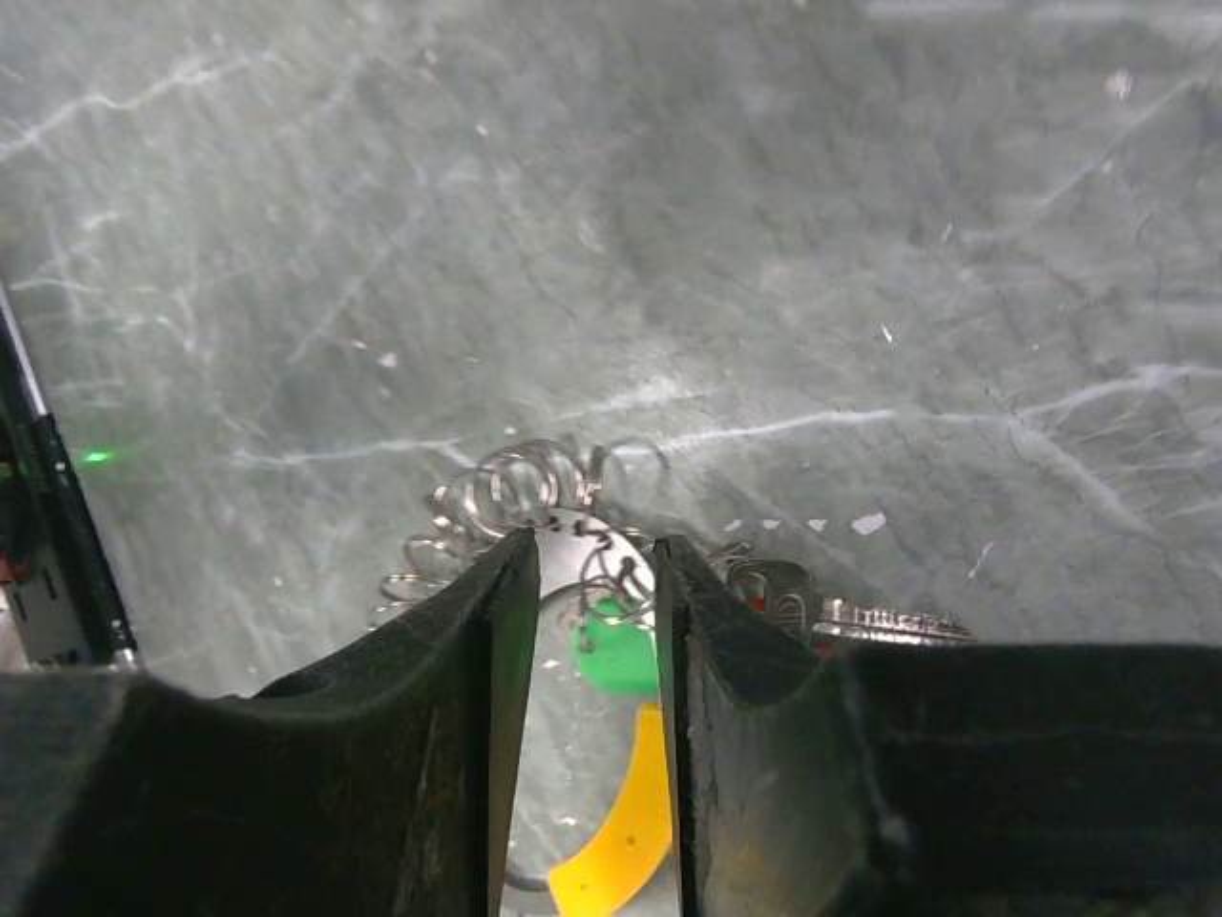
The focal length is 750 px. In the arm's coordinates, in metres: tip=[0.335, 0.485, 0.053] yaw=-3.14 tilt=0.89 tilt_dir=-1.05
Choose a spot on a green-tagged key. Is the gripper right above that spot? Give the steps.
Green-tagged key: pixel (617, 660)
Going straight down, the gripper lands at: (689, 506)
Gap right in the picture ≈ -0.019 m
Gap up in the picture ≈ -0.042 m
Picture right, in the arm's axes = (cos(yaw), sin(yaw)) = (cos(-3.14), sin(-3.14)) = (-1.000, -0.002)
Picture up, in the arm's axes = (-sin(yaw), cos(yaw)) = (0.002, -1.000)
Move = gap right * picture right + gap up * picture up = -0.019 * (-1.000, -0.002) + (-0.042) * (0.002, -1.000) = (0.019, 0.042) m
Target = tip + move = (0.335, 0.485) + (0.019, 0.042) = (0.354, 0.527) m
Length of the move = sqrt(0.019^2 + 0.042^2) = 0.046 m
Lined up (within 0.02 m)? 0.046 >= 0.02, so no
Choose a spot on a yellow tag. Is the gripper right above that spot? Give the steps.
Yellow tag: pixel (621, 858)
Going straight down, the gripper lands at: (689, 506)
Gap right in the picture ≈ -0.016 m
Gap up in the picture ≈ -0.095 m
Picture right, in the arm's axes = (cos(yaw), sin(yaw)) = (cos(-3.14), sin(-3.14)) = (-1.000, -0.002)
Picture up, in the arm's axes = (-sin(yaw), cos(yaw)) = (0.002, -1.000)
Move = gap right * picture right + gap up * picture up = -0.016 * (-1.000, -0.002) + (-0.095) * (0.002, -1.000) = (0.016, 0.095) m
Target = tip + move = (0.335, 0.485) + (0.016, 0.095) = (0.351, 0.580) m
Length of the move = sqrt(0.016^2 + 0.095^2) = 0.096 m
Lined up (within 0.02 m)? 0.096 >= 0.02, so no
